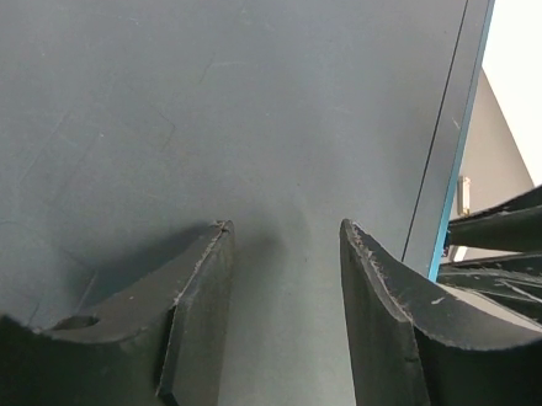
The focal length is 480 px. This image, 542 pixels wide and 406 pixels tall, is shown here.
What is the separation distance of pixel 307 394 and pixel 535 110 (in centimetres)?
77.8

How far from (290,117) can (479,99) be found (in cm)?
66.9

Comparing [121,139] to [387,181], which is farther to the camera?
[387,181]

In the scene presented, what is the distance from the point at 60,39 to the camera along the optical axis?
139mm

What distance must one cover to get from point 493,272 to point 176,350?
20.0 cm

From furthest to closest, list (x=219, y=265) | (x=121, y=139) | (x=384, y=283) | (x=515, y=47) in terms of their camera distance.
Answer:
(x=515, y=47)
(x=121, y=139)
(x=219, y=265)
(x=384, y=283)

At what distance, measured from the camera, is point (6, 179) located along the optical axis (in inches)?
5.00

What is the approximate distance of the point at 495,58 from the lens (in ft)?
2.636

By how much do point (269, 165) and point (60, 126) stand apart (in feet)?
0.223

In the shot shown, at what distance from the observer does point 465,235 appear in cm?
25.9

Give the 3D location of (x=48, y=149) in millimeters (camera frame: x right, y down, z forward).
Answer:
(-62, -15, 133)

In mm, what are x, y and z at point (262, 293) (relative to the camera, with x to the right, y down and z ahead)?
(-3, 29, 160)

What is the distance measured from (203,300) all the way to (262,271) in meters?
0.062

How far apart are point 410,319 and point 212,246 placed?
58 mm

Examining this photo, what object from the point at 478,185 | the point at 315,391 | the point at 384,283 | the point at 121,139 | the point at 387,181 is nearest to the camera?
the point at 384,283

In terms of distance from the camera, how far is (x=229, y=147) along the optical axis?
162 mm

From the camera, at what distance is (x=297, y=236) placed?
0.171 metres

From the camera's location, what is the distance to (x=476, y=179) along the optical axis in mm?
696

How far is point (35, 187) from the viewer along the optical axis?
0.130m

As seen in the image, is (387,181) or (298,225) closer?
(298,225)

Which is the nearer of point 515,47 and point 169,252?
point 169,252

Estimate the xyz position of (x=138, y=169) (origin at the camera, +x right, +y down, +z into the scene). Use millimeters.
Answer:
(-40, -10, 145)

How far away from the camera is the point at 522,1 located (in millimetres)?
738
